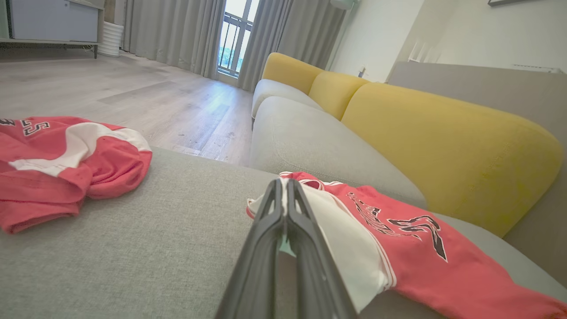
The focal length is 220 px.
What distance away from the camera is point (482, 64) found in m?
1.282

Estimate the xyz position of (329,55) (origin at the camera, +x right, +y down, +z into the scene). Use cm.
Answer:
(72.4, -179.4, 337.4)

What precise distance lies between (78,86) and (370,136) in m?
1.919

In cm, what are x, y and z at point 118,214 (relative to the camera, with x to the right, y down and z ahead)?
(-16.2, 4.4, 20.8)

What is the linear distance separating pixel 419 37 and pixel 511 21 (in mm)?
564

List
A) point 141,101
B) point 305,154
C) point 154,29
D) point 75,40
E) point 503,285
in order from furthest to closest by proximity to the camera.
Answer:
point 154,29 → point 75,40 → point 141,101 → point 305,154 → point 503,285

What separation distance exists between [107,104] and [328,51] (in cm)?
307.2

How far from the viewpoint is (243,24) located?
319.6 cm

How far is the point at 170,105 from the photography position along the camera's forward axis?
1675 millimetres

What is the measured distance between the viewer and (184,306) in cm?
15.7

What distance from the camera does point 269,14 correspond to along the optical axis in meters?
3.053

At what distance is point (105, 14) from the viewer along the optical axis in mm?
2294

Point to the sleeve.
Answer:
(336, 235)

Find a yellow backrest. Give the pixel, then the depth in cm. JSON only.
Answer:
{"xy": [443, 137], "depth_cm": 77.5}

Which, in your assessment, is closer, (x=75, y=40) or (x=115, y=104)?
(x=115, y=104)

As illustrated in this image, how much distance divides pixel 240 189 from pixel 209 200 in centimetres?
5.6

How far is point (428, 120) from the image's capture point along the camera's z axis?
2.853 ft

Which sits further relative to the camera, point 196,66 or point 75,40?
point 196,66

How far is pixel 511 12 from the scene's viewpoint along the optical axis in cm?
116.0
